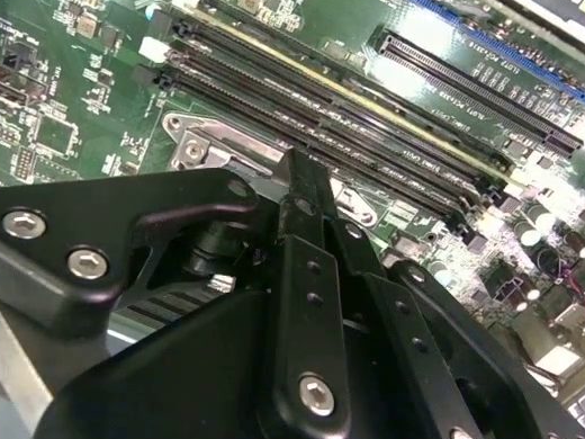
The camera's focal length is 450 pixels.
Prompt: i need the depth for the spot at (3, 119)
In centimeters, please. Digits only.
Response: 18.6

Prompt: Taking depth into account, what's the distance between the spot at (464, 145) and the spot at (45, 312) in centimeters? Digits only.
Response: 15.9

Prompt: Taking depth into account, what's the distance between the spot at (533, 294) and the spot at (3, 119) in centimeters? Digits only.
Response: 25.2

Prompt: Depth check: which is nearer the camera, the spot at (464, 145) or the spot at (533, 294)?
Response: spot at (464, 145)

